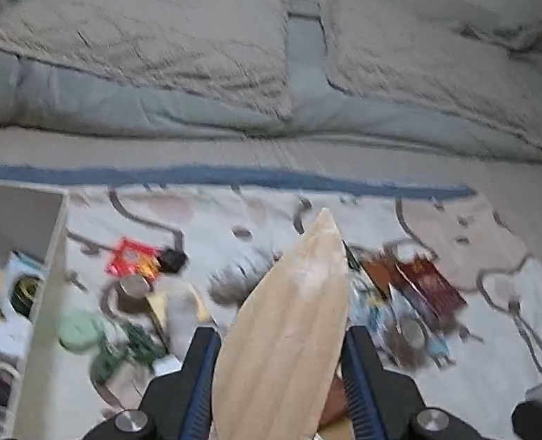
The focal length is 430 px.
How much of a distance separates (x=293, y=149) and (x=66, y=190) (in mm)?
480

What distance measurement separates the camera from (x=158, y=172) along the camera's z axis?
64.0 centimetres

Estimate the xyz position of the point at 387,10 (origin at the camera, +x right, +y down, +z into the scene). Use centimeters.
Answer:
(32.6, -59.6, 108.2)

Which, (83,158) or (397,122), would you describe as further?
(397,122)

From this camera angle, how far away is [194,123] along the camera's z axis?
84.5cm

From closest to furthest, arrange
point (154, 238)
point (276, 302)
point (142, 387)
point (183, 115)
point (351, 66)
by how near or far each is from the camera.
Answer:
point (276, 302)
point (142, 387)
point (154, 238)
point (183, 115)
point (351, 66)

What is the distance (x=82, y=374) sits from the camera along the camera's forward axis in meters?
0.35

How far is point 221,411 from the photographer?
3.95 inches

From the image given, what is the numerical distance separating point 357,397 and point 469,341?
17.27 inches

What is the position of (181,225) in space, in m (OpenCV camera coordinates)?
(-0.119, 0.008, 0.565)

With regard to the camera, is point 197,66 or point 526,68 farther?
point 526,68

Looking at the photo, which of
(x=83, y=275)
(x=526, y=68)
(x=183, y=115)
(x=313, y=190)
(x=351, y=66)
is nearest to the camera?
(x=83, y=275)

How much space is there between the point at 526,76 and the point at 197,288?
124.3cm

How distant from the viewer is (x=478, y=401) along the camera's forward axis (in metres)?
0.38

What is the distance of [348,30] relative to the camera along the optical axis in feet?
3.33

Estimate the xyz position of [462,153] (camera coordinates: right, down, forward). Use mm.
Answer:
(484, -172, 1007)

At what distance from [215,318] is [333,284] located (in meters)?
0.34

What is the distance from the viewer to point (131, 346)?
38.4 cm

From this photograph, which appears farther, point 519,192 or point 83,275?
point 519,192

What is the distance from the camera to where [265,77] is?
0.89m

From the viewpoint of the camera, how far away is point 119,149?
766mm

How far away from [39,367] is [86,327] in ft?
0.36

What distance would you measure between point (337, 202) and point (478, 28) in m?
1.08
